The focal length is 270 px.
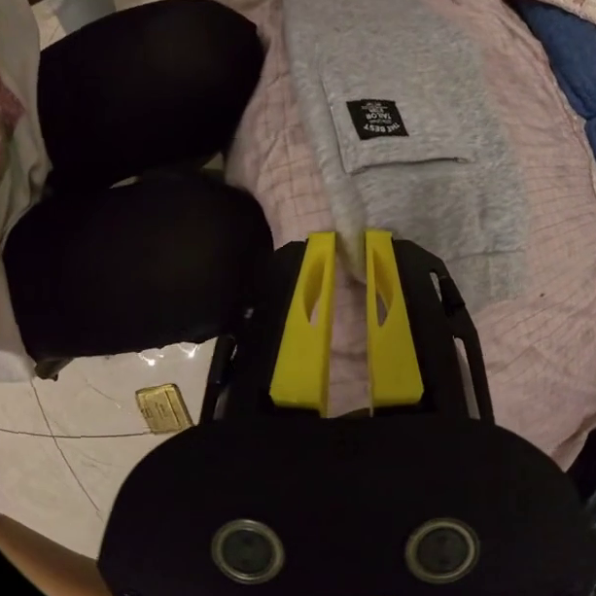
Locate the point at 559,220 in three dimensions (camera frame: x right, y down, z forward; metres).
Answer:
(0.434, -0.110, 0.302)

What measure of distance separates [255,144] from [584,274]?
1.926 ft

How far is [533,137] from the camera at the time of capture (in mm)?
292

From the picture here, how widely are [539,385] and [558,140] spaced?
0.47 m

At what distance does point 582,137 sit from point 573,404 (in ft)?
2.02

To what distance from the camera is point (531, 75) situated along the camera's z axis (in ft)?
0.94

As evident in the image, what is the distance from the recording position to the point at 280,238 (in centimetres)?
29.5

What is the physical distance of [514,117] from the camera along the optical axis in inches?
11.27

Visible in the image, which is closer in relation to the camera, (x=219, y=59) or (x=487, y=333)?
(x=219, y=59)

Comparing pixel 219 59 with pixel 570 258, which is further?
pixel 570 258

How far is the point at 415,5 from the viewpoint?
0.817 feet

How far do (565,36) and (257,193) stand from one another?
79.8 centimetres

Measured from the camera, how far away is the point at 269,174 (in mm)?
291

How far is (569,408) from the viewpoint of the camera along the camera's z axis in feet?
1.06

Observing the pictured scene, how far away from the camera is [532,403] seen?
30.6cm

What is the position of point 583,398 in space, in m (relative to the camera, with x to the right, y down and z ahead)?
(0.523, 0.241, 0.325)

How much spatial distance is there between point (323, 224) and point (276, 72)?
0.21 meters

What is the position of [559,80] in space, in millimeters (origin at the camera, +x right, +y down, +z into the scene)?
(620, -509, 302)

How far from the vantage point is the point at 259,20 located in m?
0.26

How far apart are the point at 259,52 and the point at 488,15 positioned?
53.9cm

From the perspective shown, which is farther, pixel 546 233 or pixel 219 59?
pixel 546 233
